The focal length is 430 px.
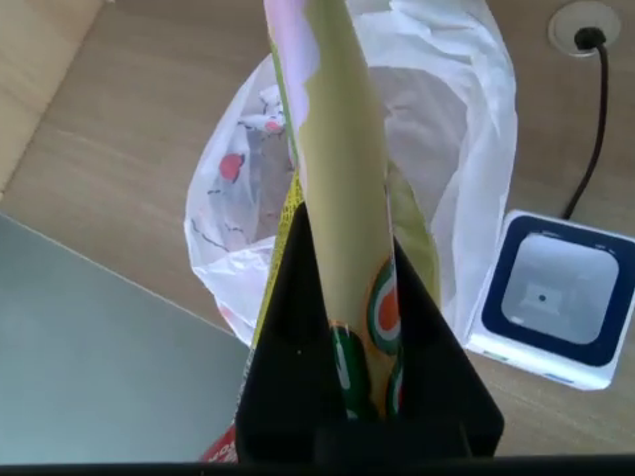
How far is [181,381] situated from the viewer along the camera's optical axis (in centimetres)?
116.5

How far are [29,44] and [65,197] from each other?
0.642 feet

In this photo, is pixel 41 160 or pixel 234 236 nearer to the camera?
pixel 234 236

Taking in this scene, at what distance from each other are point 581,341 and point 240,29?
1.540 feet

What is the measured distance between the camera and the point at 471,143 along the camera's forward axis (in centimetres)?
33.6

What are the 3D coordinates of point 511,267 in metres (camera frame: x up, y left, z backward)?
(-0.022, -0.142, -0.323)

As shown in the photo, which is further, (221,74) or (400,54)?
(221,74)

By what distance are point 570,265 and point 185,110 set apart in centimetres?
42.4

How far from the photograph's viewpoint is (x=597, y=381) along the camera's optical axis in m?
0.304

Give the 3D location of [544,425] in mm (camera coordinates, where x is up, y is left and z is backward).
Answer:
(-148, -179, -348)

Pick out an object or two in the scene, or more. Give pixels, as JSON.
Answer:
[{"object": "black cable", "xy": [601, 119]}]

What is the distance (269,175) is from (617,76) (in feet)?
1.076

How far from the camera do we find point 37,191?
0.541 metres

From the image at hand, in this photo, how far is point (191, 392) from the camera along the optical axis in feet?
3.782

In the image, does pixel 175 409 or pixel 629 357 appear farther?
pixel 175 409

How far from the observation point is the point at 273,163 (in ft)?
1.352

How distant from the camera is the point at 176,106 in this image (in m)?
0.510

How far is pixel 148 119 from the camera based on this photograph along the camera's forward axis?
517mm
